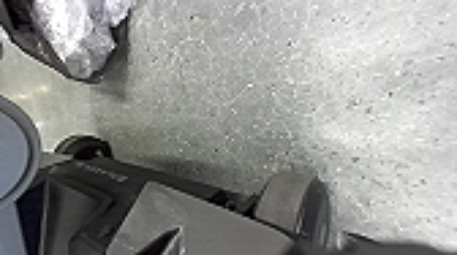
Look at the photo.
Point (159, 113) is 0.0 centimeters above the floor.
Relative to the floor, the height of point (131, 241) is 23.8 centimeters.
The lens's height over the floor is 36.2 centimeters.
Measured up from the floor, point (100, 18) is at 6.0 centimeters.
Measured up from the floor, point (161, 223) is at 20.6 centimeters.
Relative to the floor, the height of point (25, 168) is 27.6 centimeters.
